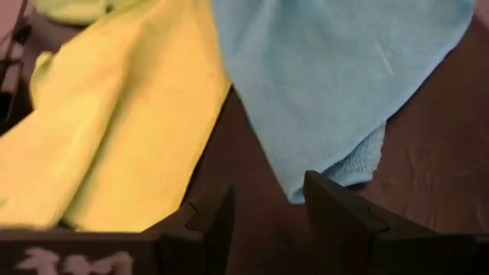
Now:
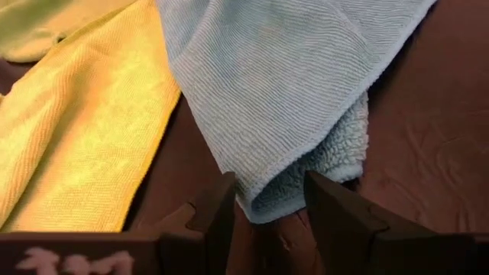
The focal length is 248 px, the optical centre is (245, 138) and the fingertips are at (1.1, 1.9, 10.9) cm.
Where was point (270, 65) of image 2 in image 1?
[314, 81]
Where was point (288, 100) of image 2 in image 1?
[327, 115]
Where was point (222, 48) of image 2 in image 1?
[274, 56]
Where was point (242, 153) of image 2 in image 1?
[289, 156]
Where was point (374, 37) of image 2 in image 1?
[399, 72]
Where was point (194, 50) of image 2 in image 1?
[249, 54]
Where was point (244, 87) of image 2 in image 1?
[291, 96]
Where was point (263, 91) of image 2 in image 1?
[307, 103]
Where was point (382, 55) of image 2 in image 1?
[403, 91]
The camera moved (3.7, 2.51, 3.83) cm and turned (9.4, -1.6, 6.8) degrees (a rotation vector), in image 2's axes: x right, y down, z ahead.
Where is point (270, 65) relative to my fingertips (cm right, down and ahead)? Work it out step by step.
Same point in image 1: (314, 81)
Lens distortion: small
With the camera's turn undone = (314, 81) rotated by (-9.4, 1.6, -6.8) degrees = (315, 114)
Shift in y = 114 - 65 = 49 px
Pixels from centre = 114 - 138 = -24 px
Depth = (focal length * move down - pixels from centre * move ahead) / shift = (248 * 2.51 - (-24) * 3.83) / 49 = (622.48 - (-91.92)) / 49 = 714.4 / 49 = 14.6 cm
Right of the camera = (x - centre x) * depth / focal length = (270 - 245) * 14.6 / 248 = 1.5 cm
Down from the camera = (y - centre y) * depth / focal length = (65 - 138) * 14.6 / 248 = -4.3 cm
Offset = (right, down, depth) - fingertips = (1.5, -4.3, 14.6) - (1.1, 1.9, 10.9) = (0.4, -6.2, 3.7) cm
Is that point where the fingertips would close? no
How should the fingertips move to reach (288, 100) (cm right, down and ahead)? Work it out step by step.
Same point in image 1: (327, 115)
Lens distortion: small
With the camera's turn undone = (327, 115) rotated by (-9.4, 1.6, -6.8) degrees = (333, 146)
Shift in y = 146 - 100 = 46 px
Pixels from centre = 146 - 138 = 8 px
Depth = (focal length * move down - pixels from centre * move ahead) / shift = (248 * 2.51 - 8 * 3.83) / 46 = (622.48 - 30.64) / 46 = 591.84 / 46 = 12.9 cm
Right of the camera = (x - centre x) * depth / focal length = (288 - 245) * 12.9 / 248 = 2.2 cm
Down from the camera = (y - centre y) * depth / focal length = (100 - 138) * 12.9 / 248 = -2.0 cm
Offset = (right, down, depth) - fingertips = (2.2, -2.0, 12.9) - (1.1, 1.9, 10.9) = (1.1, -3.9, 2.0) cm
Is that point where the fingertips would close? no
